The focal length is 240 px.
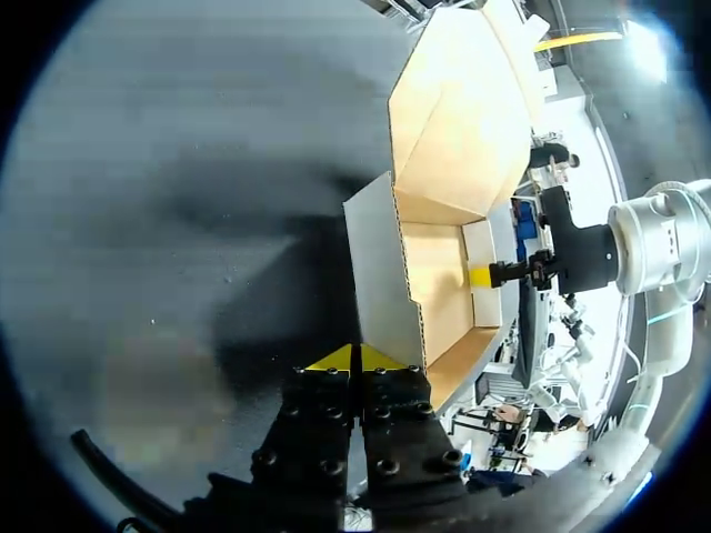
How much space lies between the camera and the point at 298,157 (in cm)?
13.3

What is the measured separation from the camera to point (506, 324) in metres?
0.422

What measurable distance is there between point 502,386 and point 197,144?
2123 mm

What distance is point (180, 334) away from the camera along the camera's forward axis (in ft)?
0.264

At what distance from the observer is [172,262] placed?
0.082 m

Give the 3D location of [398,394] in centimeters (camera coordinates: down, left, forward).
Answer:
(4.9, -1.5, 7.5)

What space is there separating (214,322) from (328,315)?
66mm

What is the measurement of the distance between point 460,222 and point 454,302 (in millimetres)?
89

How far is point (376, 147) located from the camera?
0.184 meters

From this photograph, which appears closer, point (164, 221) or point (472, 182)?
point (164, 221)

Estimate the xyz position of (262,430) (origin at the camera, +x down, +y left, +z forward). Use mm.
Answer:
(94, 52, 97)

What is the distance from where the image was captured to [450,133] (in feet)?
0.375

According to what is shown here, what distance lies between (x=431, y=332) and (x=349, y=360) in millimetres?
130

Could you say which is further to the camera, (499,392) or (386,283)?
(499,392)

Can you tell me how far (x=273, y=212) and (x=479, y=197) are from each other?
17.8 cm

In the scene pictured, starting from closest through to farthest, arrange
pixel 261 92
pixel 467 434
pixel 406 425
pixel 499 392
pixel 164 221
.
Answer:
pixel 406 425 < pixel 164 221 < pixel 261 92 < pixel 499 392 < pixel 467 434

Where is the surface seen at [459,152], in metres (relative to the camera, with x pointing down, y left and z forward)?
(-0.070, -0.066, 0.131)

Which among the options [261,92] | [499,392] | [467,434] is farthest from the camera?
[467,434]

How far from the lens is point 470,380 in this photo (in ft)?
0.909

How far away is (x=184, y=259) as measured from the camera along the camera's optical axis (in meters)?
0.086

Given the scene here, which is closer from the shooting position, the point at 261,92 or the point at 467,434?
the point at 261,92

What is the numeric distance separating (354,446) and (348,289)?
0.399 ft

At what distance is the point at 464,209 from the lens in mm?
193
